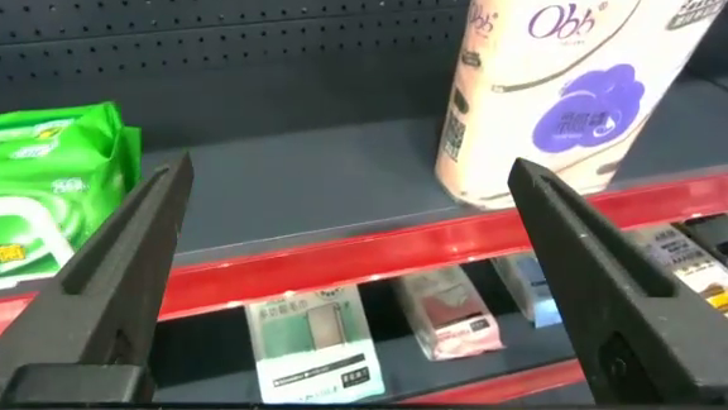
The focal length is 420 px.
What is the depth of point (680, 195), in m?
0.37
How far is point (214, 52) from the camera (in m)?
0.49
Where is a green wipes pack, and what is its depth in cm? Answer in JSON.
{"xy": [6, 208], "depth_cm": 23.2}
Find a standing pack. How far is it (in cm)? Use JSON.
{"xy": [558, 68], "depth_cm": 25.9}
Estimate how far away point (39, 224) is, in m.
0.24
